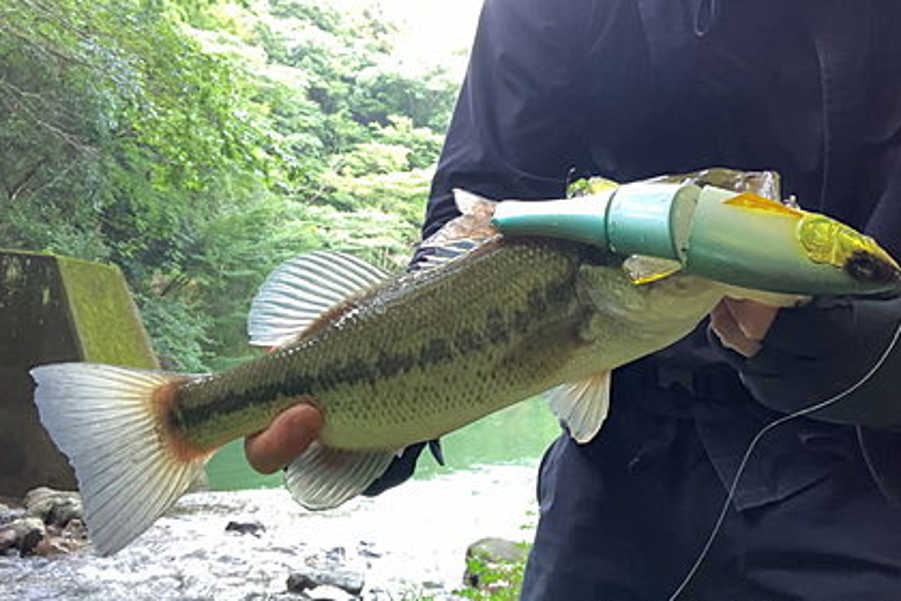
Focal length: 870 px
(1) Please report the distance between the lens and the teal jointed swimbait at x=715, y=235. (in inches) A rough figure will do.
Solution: ~17 in
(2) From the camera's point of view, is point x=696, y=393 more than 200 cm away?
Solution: no
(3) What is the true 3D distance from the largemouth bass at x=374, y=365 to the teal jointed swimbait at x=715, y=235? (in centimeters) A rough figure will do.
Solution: ~25 cm
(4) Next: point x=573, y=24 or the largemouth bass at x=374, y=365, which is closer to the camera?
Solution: the largemouth bass at x=374, y=365
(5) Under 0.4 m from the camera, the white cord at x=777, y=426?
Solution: no
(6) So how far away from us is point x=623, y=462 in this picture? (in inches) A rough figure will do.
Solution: ~29 in
